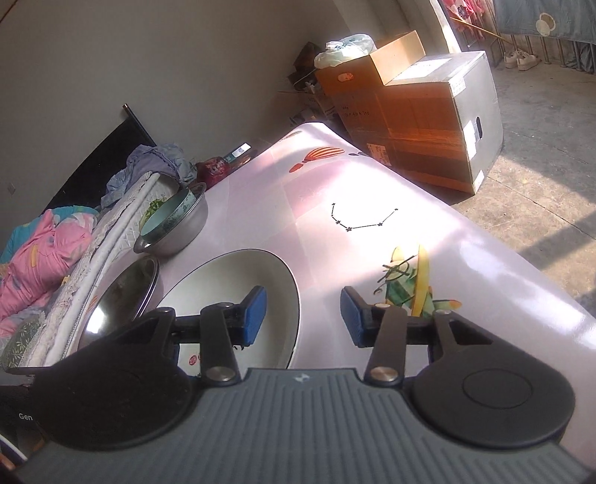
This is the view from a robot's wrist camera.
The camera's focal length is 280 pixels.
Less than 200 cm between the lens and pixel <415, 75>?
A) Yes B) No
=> A
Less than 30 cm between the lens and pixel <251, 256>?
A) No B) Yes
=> B
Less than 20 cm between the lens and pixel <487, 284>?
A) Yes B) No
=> A
